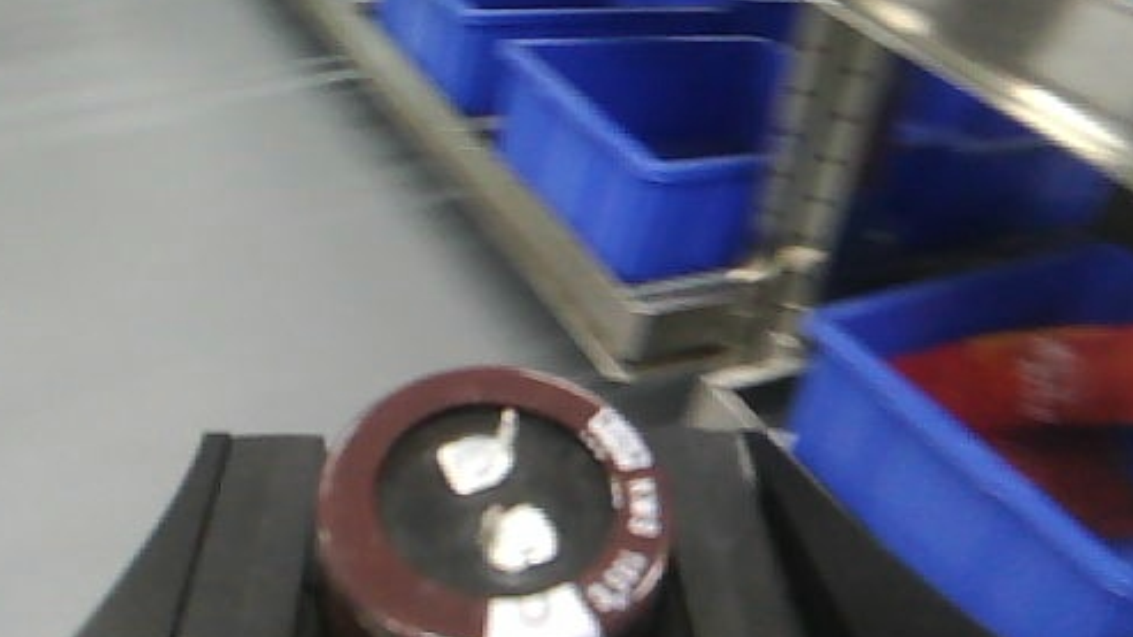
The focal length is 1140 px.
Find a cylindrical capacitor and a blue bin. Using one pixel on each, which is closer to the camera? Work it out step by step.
Cylindrical capacitor: pixel (495, 532), depth ≈ 10.1 cm
Blue bin: pixel (679, 139), depth ≈ 163.5 cm
Comparison: 10.1 < 163.5
Closer to the camera: cylindrical capacitor
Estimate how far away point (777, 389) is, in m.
1.25
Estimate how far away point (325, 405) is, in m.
1.57
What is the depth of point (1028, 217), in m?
1.39
